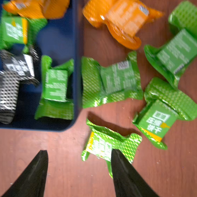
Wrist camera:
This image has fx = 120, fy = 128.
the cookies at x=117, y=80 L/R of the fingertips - right
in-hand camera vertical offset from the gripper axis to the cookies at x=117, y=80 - 1.2 in up
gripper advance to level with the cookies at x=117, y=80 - 3.2 in
